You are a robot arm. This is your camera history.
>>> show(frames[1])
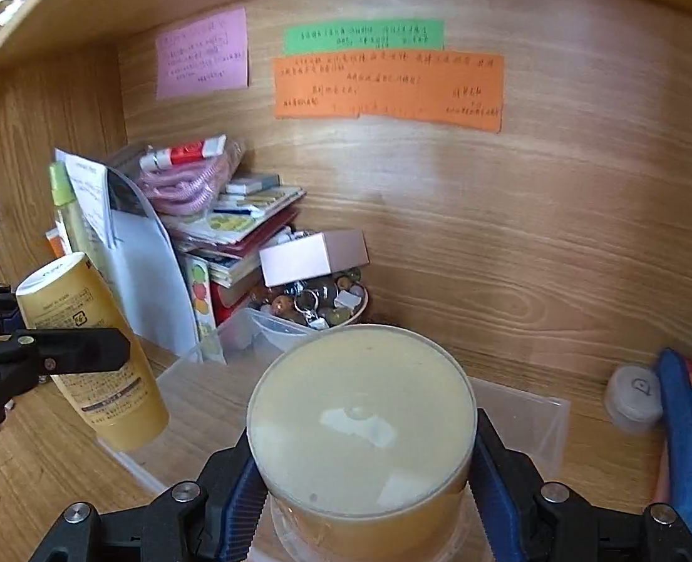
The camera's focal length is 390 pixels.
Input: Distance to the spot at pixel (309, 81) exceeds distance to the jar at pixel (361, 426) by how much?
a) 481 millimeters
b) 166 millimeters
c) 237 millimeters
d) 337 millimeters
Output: c
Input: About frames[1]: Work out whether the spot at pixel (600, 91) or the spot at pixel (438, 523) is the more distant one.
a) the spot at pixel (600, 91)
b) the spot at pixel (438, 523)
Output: a
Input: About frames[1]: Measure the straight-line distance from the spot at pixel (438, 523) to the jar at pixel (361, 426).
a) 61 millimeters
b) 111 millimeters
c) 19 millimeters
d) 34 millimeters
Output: d
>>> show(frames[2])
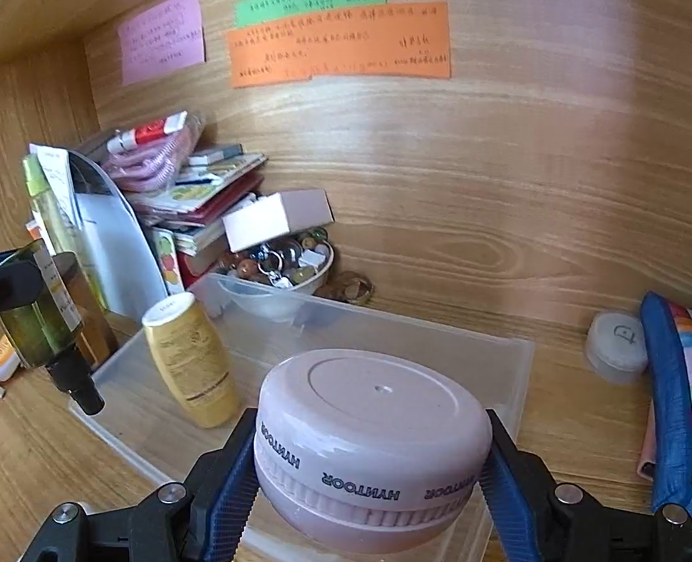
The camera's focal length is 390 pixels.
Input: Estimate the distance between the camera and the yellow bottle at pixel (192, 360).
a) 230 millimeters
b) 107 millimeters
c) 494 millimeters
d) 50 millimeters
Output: a
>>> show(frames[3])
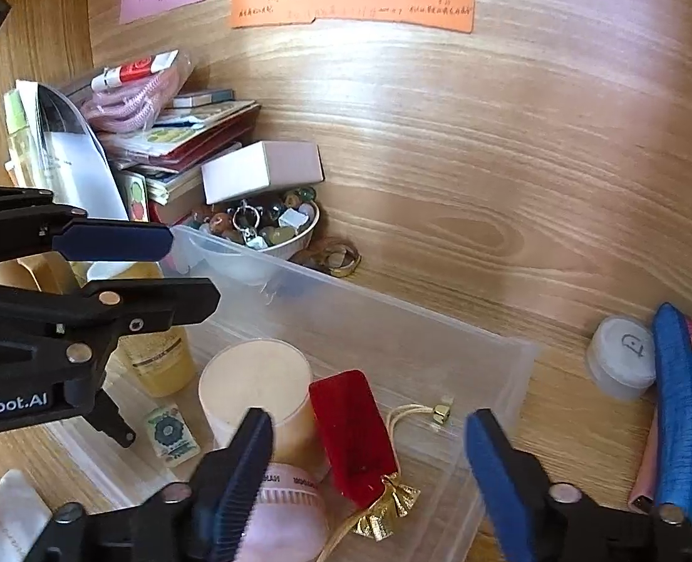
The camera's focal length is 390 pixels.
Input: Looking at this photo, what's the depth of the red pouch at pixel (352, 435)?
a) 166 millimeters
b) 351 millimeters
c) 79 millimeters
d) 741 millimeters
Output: a
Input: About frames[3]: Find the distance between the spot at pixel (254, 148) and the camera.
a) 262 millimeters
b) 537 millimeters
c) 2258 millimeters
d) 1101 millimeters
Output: a
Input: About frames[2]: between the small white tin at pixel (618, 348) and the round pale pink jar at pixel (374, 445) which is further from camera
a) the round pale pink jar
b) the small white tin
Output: b
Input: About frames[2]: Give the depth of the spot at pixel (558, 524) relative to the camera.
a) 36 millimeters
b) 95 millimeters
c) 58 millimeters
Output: c
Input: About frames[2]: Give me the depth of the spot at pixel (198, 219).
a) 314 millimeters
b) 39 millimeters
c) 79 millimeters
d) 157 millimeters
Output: a
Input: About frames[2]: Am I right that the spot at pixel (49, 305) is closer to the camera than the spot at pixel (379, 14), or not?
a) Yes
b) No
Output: a
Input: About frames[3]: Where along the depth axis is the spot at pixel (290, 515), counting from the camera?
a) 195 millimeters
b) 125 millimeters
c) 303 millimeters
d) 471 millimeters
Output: b
